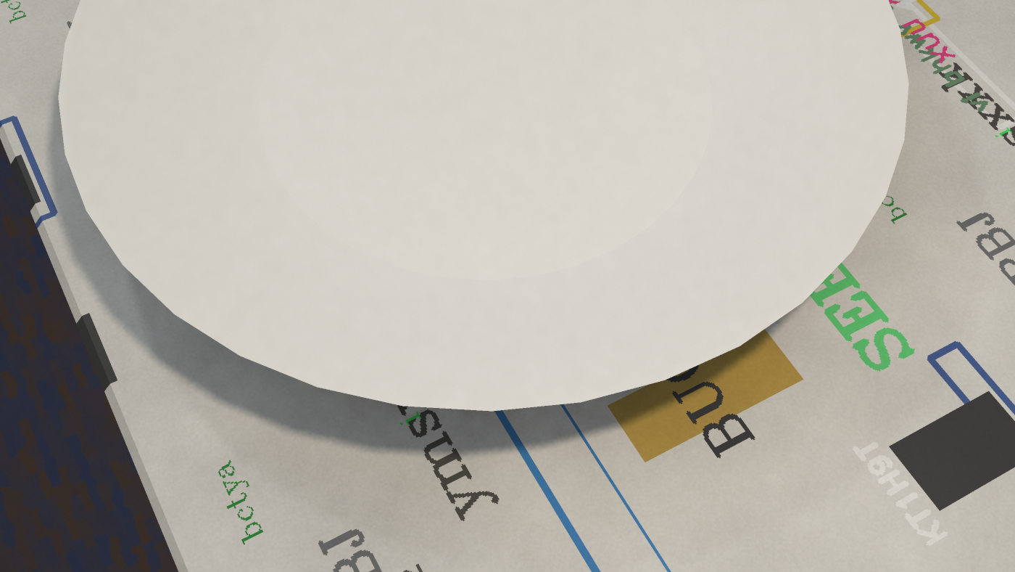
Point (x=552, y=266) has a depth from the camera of 29.3 centimeters.
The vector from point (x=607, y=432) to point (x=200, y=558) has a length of 9.4 centimeters.
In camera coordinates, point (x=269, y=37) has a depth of 33.4 centimeters.
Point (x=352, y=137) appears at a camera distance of 31.5 centimeters.
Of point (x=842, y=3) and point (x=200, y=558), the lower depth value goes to point (x=200, y=558).
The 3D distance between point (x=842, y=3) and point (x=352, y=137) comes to 13.6 centimeters.
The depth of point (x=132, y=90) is 30.6 centimeters.
